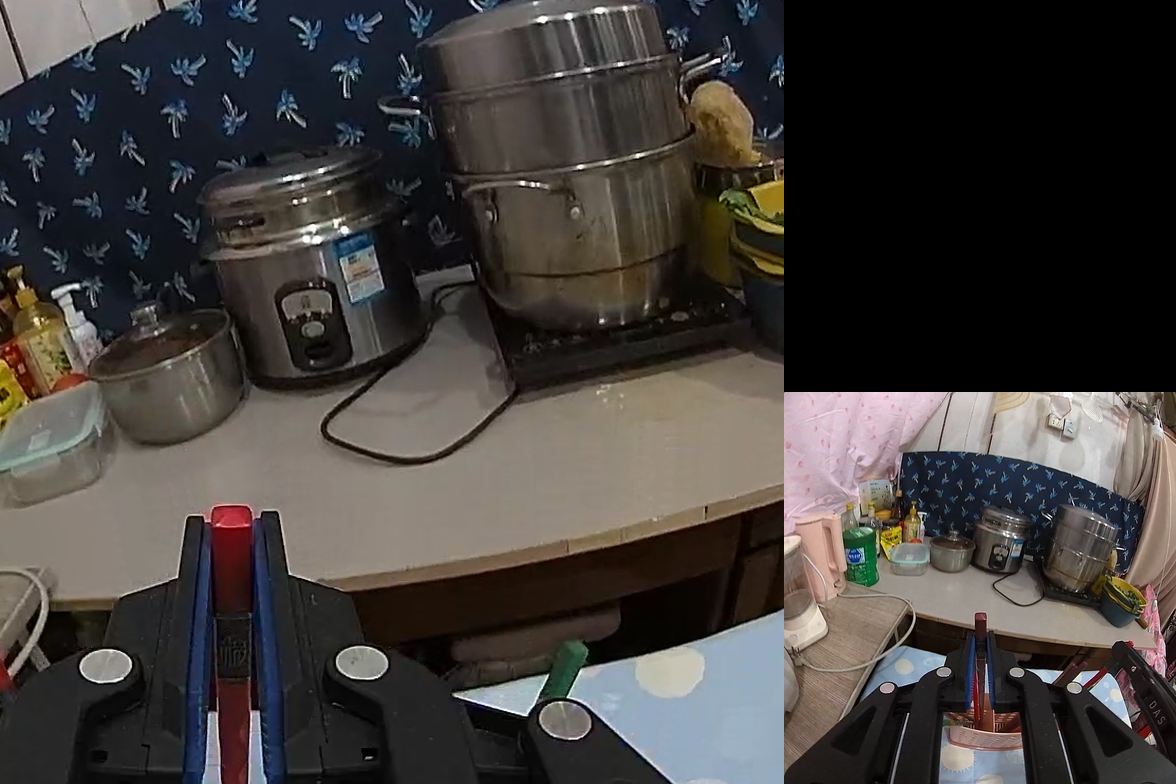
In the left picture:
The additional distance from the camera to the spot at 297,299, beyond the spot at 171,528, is 12.6 cm.
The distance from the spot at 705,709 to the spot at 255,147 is 90.2 cm.
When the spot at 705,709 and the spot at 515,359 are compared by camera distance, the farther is the spot at 515,359.
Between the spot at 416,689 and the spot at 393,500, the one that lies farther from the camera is the spot at 393,500.
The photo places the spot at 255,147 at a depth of 92.3 cm.
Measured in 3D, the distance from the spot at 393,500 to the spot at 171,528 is 21.9 cm.
